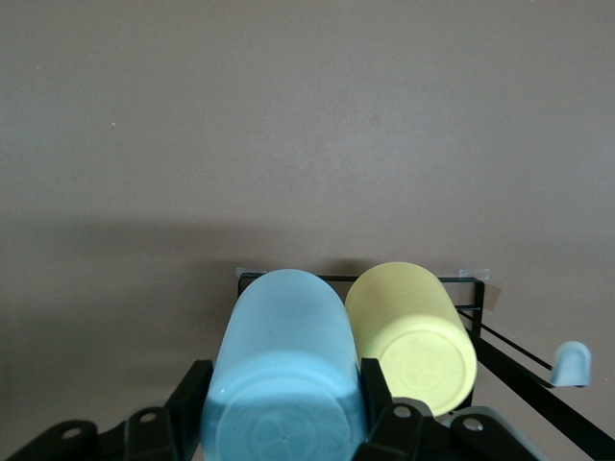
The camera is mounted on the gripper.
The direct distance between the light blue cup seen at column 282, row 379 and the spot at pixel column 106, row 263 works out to 0.258 metres.
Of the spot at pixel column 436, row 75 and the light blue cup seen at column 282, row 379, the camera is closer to the light blue cup seen at column 282, row 379.
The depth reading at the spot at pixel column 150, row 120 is 0.305 metres.
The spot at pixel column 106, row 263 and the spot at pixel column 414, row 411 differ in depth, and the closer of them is the spot at pixel column 414, row 411.
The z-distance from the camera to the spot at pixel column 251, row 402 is 0.118 metres.
